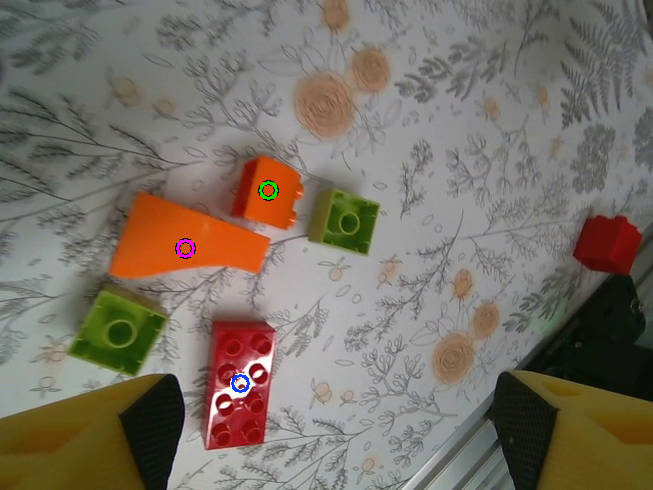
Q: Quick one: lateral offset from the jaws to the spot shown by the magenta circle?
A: Left: 0.068 m
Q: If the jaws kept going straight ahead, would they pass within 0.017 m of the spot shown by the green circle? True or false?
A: False
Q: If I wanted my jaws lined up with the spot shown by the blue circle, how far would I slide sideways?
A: Left: 0.049 m
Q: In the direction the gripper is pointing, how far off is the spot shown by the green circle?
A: 0.120 m
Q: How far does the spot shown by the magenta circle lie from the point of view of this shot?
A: 0.180 m
